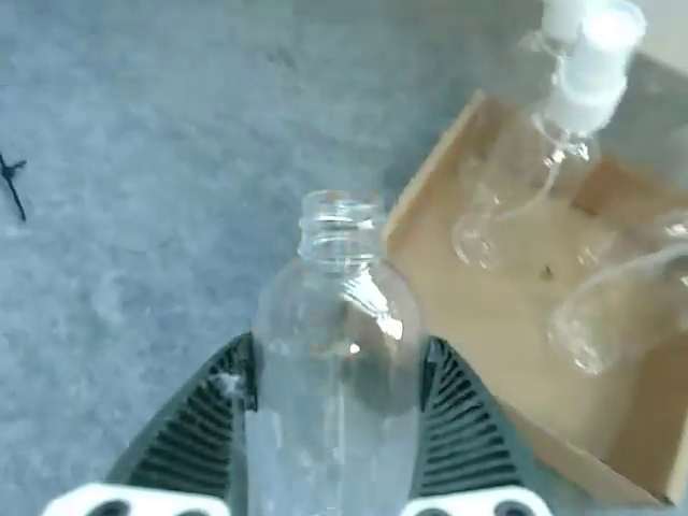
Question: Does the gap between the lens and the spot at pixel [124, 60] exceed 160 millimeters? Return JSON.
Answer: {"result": true}

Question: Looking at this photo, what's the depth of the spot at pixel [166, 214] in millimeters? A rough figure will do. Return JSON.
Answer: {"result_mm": 262}

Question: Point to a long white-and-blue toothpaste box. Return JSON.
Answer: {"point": null}

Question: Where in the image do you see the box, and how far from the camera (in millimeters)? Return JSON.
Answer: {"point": [516, 324], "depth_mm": 252}

